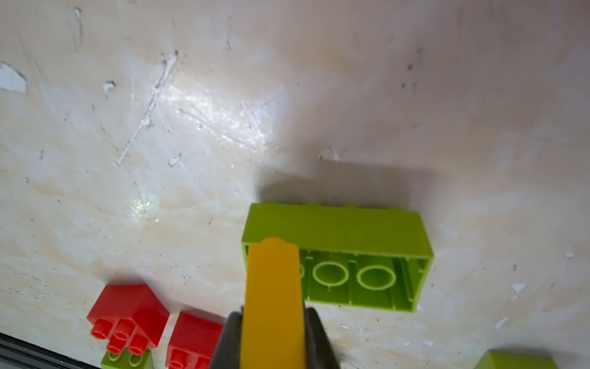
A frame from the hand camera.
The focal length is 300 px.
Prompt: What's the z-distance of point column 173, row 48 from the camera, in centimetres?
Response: 8.9 centimetres.

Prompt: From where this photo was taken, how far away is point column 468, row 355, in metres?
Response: 0.184 metres.

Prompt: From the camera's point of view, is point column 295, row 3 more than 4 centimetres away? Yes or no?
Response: Yes.

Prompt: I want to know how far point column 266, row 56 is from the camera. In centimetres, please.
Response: 8.9 centimetres.

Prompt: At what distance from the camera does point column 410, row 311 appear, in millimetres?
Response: 120 millimetres.

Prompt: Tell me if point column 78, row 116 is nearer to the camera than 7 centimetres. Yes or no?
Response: No.

